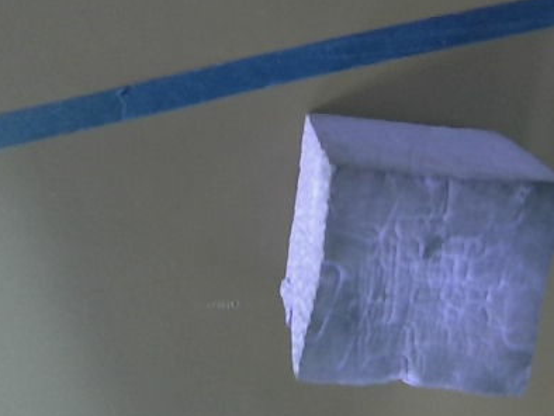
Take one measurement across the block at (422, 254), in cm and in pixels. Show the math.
Real span ≈ 7.6 cm
Edge pixels: (409, 385), (435, 127)
Span in the image = √((435 - 409)² + (385 - 127)²) = 259 px
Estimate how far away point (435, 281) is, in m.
0.160
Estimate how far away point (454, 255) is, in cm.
15.7
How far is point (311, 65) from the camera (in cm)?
19.8
